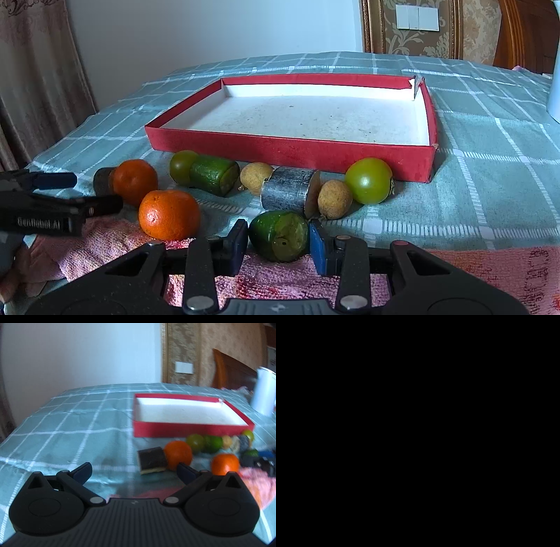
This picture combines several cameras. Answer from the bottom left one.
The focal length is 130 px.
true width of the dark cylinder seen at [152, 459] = 3 centimetres.
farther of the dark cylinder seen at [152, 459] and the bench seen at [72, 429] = The bench.
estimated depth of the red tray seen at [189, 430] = 23 centimetres.
